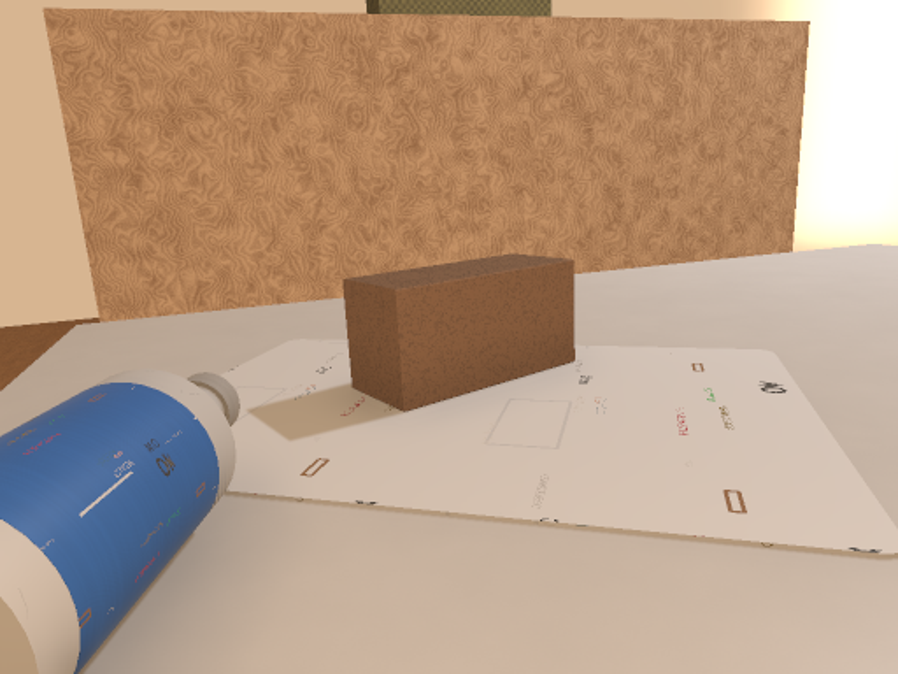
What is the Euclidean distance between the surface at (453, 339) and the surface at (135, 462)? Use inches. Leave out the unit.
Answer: 8.5
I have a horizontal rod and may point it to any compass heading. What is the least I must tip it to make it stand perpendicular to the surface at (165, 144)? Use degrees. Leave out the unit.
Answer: 0
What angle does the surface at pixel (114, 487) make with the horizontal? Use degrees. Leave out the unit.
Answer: 56
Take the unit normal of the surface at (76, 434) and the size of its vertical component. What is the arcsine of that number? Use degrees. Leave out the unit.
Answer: 70
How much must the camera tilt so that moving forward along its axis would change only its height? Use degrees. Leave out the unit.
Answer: 76
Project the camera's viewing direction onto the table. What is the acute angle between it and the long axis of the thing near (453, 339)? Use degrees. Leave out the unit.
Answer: 54
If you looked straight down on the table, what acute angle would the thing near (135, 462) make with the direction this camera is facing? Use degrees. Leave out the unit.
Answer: 4
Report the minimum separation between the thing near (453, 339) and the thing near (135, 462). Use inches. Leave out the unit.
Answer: 3.7
